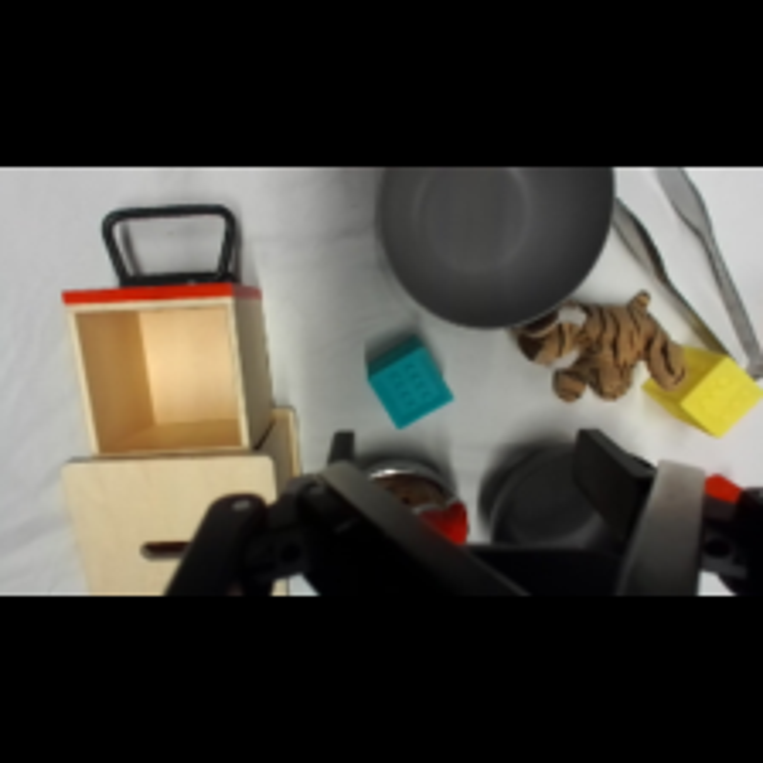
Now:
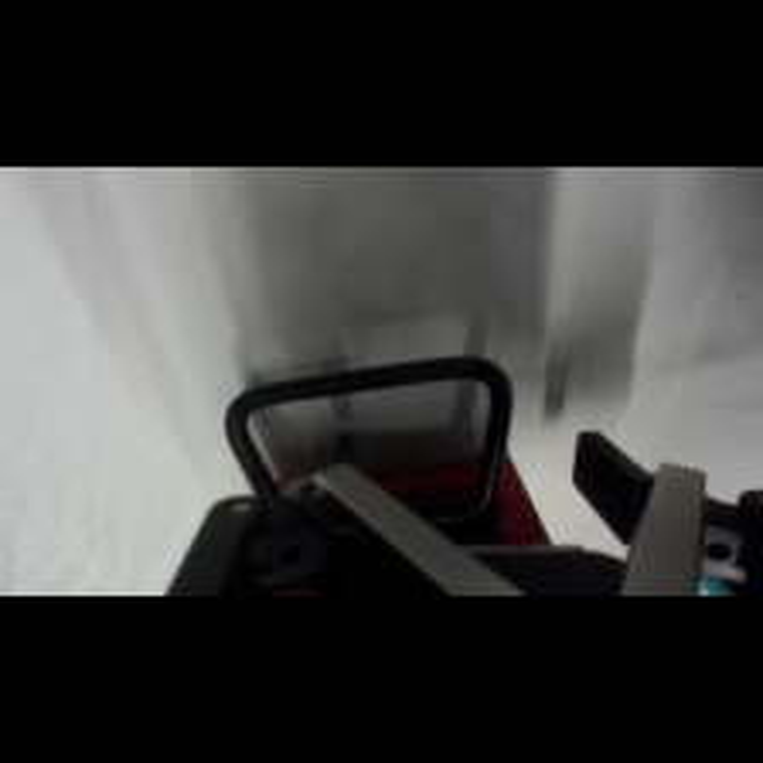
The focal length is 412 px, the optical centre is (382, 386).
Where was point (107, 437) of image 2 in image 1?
[44, 252]
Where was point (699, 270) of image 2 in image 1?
[334, 192]
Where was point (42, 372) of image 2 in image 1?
[17, 209]
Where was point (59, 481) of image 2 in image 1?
[9, 280]
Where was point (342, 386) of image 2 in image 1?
[160, 213]
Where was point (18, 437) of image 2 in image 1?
out of view
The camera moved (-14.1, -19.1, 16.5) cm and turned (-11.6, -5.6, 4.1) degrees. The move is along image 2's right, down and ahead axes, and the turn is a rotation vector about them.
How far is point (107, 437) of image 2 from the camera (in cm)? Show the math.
In image 1: (44, 252)
Lens distortion: small
Corrected for the turn = (44, 252) rotated by (11.6, 5.6, -4.1) degrees = (71, 191)
Parallax in y = 191 - 437 = -246 px
Pixels from centre = 191 - 386 = -195 px
Depth = (focal length × move down - pixels from centre × move ahead) / parallax = (412 × (-19.1) - (-195) × 16.5) / (-246) = (-7869.2 - (-3217.5)) / (-246) = -4651.7 / (-246) = 18.9 cm
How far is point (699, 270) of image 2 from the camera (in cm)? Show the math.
In image 1: (334, 192)
Lens distortion: small
Corrected for the turn = (334, 192) rotated by (11.6, 5.6, -4.1) degrees = (352, 83)
Parallax in x = 352 - 699 = -347 px
Pixels from centre = 352 - 382 = -30 px
Depth = (focal length × move right - pixels from centre × move ahead) / parallax = (412 × (-14.1) - (-30) × 16.5) / (-347) = (-5809.2 - (-495)) / (-347) = -5314.2 / (-347) = 15.3 cm
